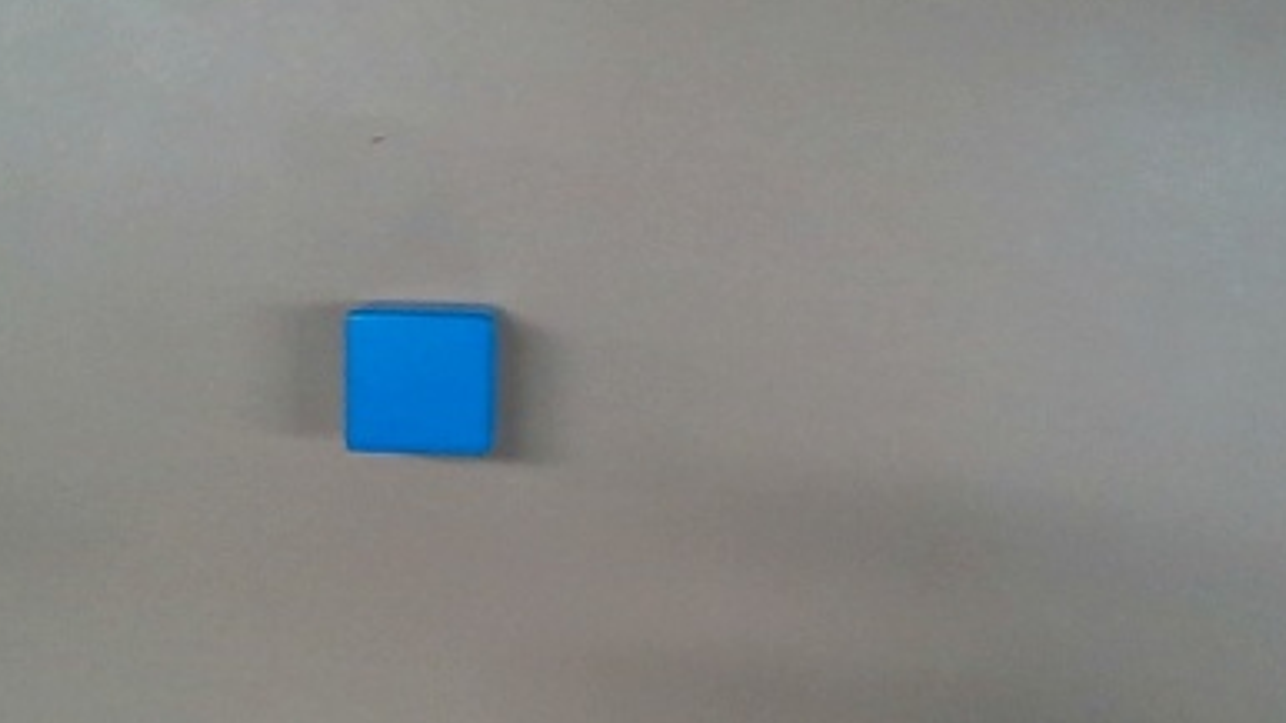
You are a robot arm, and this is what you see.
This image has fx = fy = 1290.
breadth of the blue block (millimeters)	57
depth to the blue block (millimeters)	442
